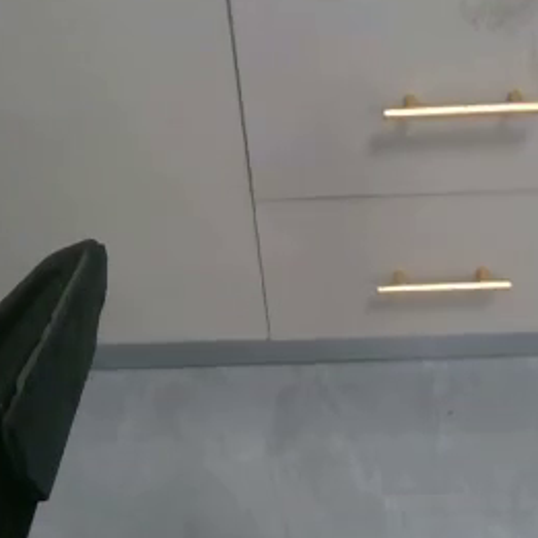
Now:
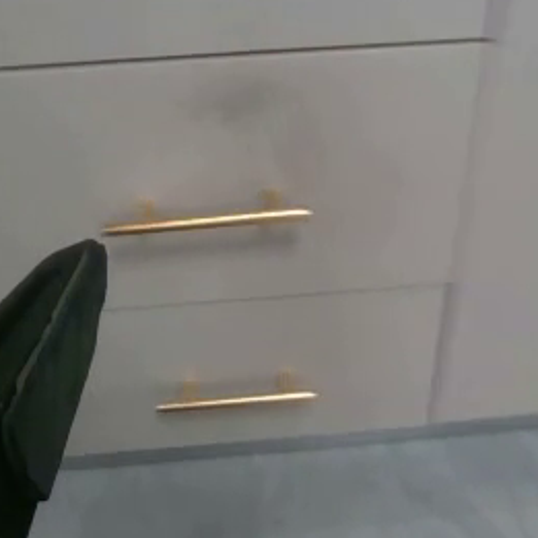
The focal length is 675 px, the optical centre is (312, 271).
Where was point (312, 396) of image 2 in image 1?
[506, 286]
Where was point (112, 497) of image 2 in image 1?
[315, 381]
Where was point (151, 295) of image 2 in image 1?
[393, 186]
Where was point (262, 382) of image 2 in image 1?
[462, 276]
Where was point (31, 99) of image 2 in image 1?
[351, 3]
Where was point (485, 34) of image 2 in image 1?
out of view
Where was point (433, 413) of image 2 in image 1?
out of view
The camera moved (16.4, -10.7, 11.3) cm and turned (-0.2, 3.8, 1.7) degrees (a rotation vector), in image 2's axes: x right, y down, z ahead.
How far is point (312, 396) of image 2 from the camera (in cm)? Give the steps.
Match in image 1: (506, 286)
Lens distortion: small
With the camera's turn undone = (506, 286) rotated by (0.2, -3.8, -1.7) degrees = (459, 278)
Shift in x = 459 - 312 = 147 px
Pixels from centre = 459 - 312 = 147 px
Depth = (focal length * move right - pixels from centre * move ahead) / shift = (675 * 16.4 - 147 * 11.3) / 147 = (11070 - 1661.1) / 147 = 9408.9 / 147 = 64.0 cm
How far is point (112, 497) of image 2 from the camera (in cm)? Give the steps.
Match in image 1: (315, 381)
Lens distortion: small
With the camera's turn undone = (315, 381) rotated by (0.2, -3.8, -1.7) degrees = (273, 379)
Shift in x = 273 - 112 = 161 px
Pixels from centre = 273 - 312 = -39 px
Depth = (focal length * move right - pixels from centre * move ahead) / shift = (675 * 16.4 - (-39) * 11.3) / 161 = (11070 - (-440.7)) / 161 = 11510.7 / 161 = 71.5 cm
